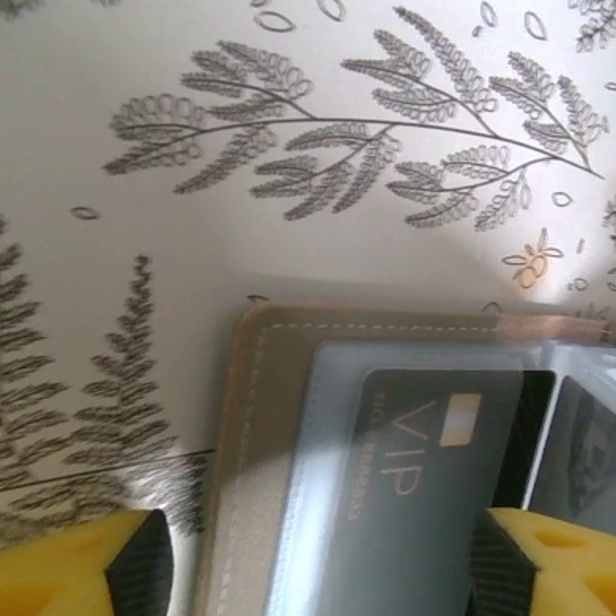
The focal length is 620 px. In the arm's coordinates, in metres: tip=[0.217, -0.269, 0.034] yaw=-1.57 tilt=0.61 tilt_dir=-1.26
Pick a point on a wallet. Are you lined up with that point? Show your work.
Wallet: at (249, 564)
Where the gripper would land if lowered straight down: (265, 487)
Offset right in the image ~ -0.004 m
Offset up in the image ~ -0.015 m
Image right, in the arm's axes = (cos(yaw), sin(yaw)) = (cos(-1.57), sin(-1.57)) = (0.001, -1.000)
Image up, in the arm's axes = (-sin(yaw), cos(yaw)) = (1.000, 0.001)
Move = offset right * image right + offset up * image up = -0.004 * (0.001, -1.000) + (-0.015) * (1.000, 0.001) = (-0.015, 0.004) m
Target = tip + move = (0.217, -0.269) + (-0.015, 0.004) = (0.202, -0.265) m
Length of the move = sqrt((-0.015)**2 + 0.004**2) = 0.016 m
Lined up (within 0.02 m)? 0.016 < 0.02, so yes
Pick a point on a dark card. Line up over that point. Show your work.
Dark card: at (415, 517)
Where the gripper would land if lowered straight down: (265, 487)
Offset right in the image ~ 0.031 m
Offset up in the image ~ -0.015 m
Image right, in the arm's axes = (cos(yaw), sin(yaw)) = (cos(-1.57), sin(-1.57)) = (0.001, -1.000)
Image up, in the arm's axes = (-sin(yaw), cos(yaw)) = (1.000, 0.001)
Move = offset right * image right + offset up * image up = 0.031 * (0.001, -1.000) + (-0.015) * (1.000, 0.001) = (-0.015, -0.031) m
Target = tip + move = (0.217, -0.269) + (-0.015, -0.031) = (0.202, -0.300) m
Length of the move = sqrt((-0.015)**2 + (-0.031)**2) = 0.034 m
Lined up already (within 0.02 m)? 0.034 >= 0.02, so no
